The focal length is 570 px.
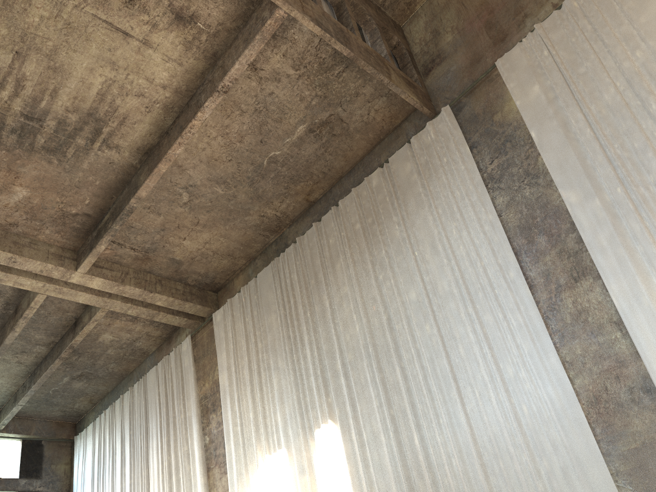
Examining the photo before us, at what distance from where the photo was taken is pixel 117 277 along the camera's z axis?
1299 cm

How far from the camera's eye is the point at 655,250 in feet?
22.8

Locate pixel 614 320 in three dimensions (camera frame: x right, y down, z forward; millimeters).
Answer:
(3662, 948, 7209)

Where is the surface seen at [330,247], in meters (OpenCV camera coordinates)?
(0.05, 0.05, 11.69)

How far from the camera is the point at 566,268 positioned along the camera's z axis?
794cm

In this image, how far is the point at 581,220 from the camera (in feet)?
25.7

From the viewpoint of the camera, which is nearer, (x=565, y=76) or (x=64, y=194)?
(x=565, y=76)

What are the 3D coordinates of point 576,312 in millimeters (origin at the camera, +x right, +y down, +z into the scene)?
(3351, 894, 7605)

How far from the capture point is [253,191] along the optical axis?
12200 mm

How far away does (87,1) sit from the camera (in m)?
8.65

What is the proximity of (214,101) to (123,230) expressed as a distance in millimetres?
4236

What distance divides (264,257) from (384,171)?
13.1 ft

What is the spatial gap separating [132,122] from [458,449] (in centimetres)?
775

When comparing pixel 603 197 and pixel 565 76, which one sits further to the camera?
pixel 565 76

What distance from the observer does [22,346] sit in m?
15.2

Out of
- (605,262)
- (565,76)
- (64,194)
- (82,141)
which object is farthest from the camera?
(64,194)

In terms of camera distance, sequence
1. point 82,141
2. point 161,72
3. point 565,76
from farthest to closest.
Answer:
1. point 82,141
2. point 161,72
3. point 565,76

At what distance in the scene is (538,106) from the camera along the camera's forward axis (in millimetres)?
8996

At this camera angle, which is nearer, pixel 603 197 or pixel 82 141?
pixel 603 197

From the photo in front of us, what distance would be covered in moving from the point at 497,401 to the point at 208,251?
796 centimetres

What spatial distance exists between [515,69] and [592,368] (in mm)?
4995

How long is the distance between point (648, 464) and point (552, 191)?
3.98 m

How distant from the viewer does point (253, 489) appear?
11.1m
